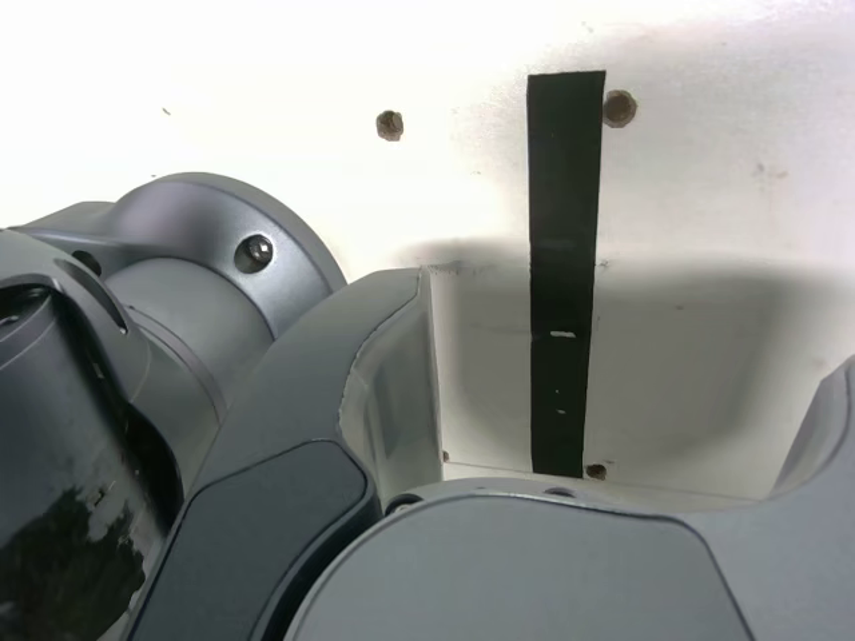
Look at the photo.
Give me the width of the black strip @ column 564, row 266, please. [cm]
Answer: 1.9 centimetres
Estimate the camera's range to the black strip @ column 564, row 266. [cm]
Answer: 16.4 centimetres
